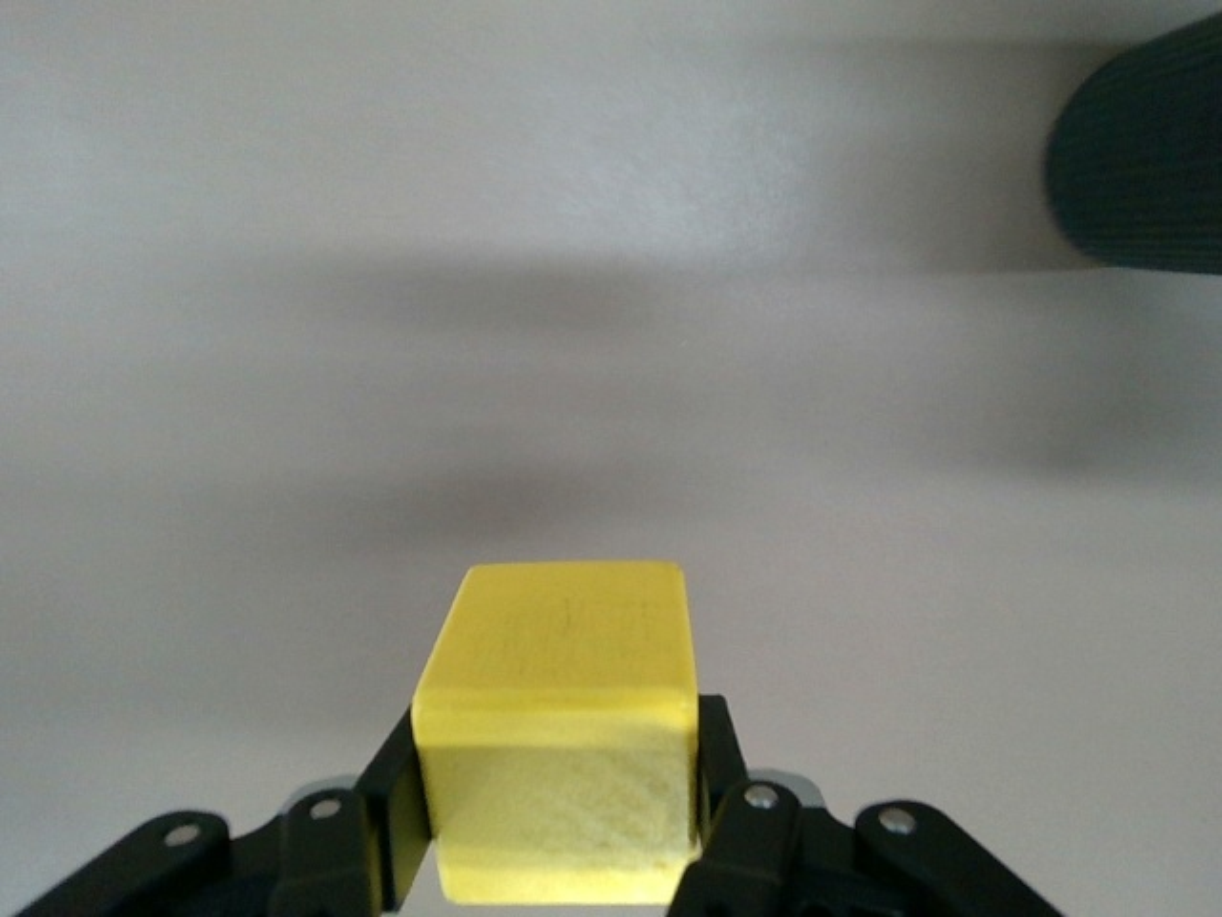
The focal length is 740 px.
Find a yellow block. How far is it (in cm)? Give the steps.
Pixel: (554, 707)
Edges: (415, 732), (695, 732)
Span in pixels = 695 - 415 = 280 px
True span ≈ 4.8 cm
Depth = focal length · true span / span in pixels = 740 · 4.8 / 280 = 12.7 cm
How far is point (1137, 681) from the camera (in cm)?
41.5
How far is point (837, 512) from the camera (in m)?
0.39
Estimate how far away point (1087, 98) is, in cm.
31.7
